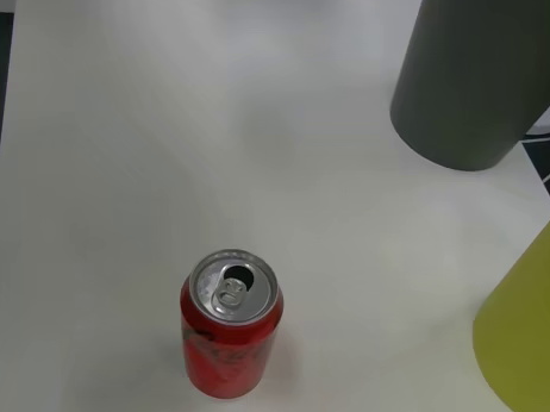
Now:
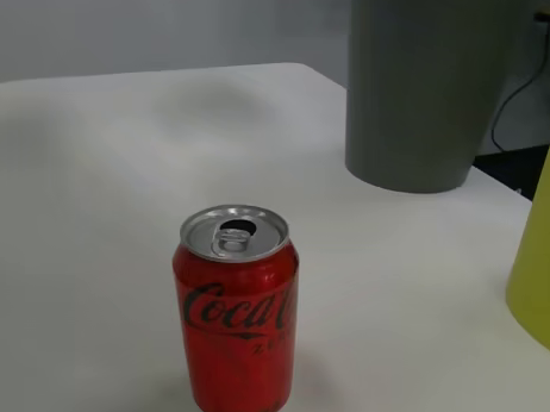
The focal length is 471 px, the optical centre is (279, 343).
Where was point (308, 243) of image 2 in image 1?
[323, 212]
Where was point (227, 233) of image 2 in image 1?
[228, 285]
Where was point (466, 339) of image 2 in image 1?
[424, 355]
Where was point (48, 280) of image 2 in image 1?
[76, 207]
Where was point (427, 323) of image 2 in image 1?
[399, 330]
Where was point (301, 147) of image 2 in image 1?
[354, 70]
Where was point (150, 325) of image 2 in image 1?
[161, 281]
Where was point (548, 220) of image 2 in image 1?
[526, 285]
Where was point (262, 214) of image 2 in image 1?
[261, 265]
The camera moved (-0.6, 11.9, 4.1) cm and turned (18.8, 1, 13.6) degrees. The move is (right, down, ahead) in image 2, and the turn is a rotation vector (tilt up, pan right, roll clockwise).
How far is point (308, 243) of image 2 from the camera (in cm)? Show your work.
Same point in image 1: (323, 212)
Lens distortion: small
Without the rotation = (323, 212) rotated by (-18.8, -1, -13.6) degrees = (300, 363)
Shift in y = 363 - 243 = 120 px
Pixels from centre = 363 - 343 = 20 px
Depth = (focal length * move down - pixels from centre * move ahead) / shift = (471 * 11.9 - 20 * 4.1) / 120 = (5604.9 - 82) / 120 = 5522.9 / 120 = 46.0 cm
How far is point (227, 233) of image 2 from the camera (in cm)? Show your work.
Same point in image 1: (228, 285)
Lens distortion: small
Without the rotation = (228, 285) rotated by (-18.8, -1, -13.6) degrees = (225, 455)
Shift in y = 455 - 233 = 222 px
Pixels from centre = 455 - 343 = 112 px
Depth = (focal length * move down - pixels from centre * move ahead) / shift = (471 * 11.9 - 112 * 4.1) / 222 = (5604.9 - 459.2) / 222 = 5145.7 / 222 = 23.2 cm
